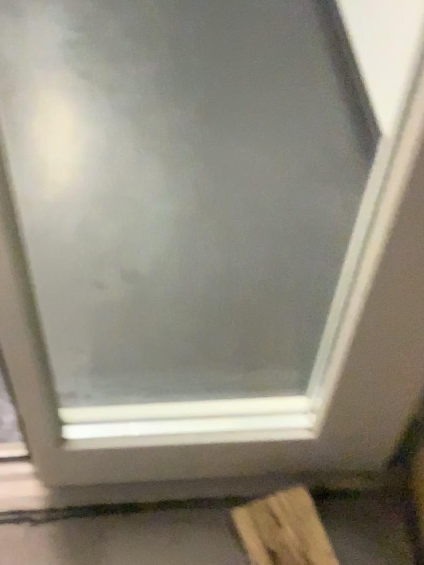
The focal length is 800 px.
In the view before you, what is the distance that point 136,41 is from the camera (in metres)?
1.93

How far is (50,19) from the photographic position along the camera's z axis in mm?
1935

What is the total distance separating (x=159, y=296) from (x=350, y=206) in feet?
1.45

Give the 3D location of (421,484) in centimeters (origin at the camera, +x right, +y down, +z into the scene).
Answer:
(30, 29, 115)

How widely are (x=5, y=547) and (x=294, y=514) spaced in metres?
0.43

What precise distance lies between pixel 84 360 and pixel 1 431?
182mm

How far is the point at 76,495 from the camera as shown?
3.98 ft

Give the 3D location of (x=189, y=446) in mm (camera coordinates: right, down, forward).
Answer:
(-32, 233, 1136)

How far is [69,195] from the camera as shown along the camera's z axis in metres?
1.64

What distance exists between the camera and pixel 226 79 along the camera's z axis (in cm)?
187

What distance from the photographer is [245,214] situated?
161cm

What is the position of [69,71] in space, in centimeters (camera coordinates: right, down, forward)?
(-33, -49, 186)

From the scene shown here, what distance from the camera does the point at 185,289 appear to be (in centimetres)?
149

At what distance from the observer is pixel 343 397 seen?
111 cm

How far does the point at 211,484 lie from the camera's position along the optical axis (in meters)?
1.22

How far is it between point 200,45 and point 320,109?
13.6 inches
